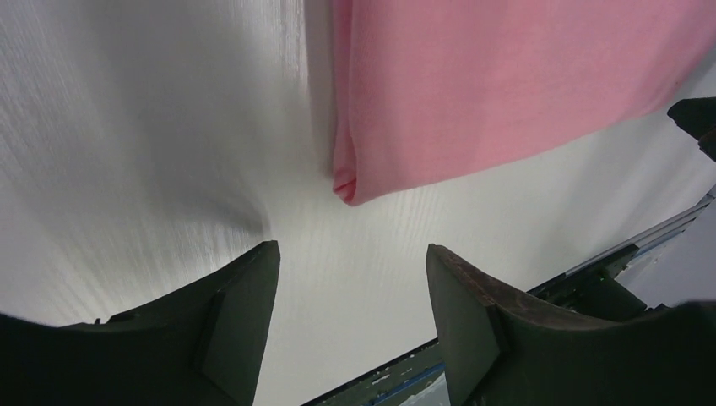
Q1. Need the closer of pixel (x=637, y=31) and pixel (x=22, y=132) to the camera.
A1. pixel (x=22, y=132)

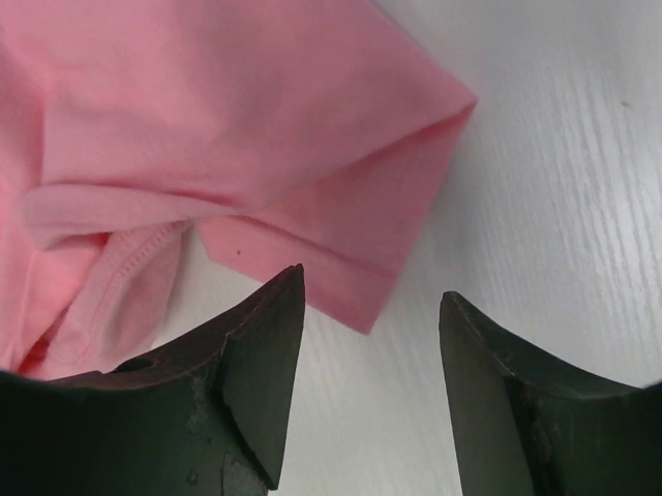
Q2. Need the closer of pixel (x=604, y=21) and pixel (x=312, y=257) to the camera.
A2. pixel (x=604, y=21)

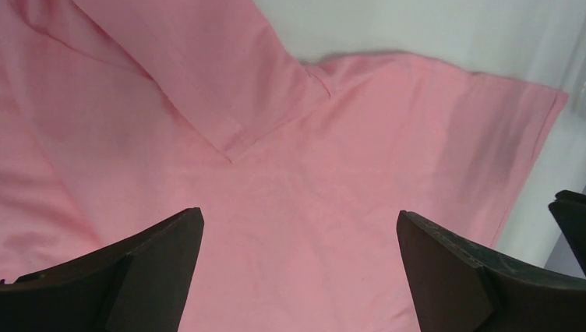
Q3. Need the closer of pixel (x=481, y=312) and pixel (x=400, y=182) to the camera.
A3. pixel (x=481, y=312)

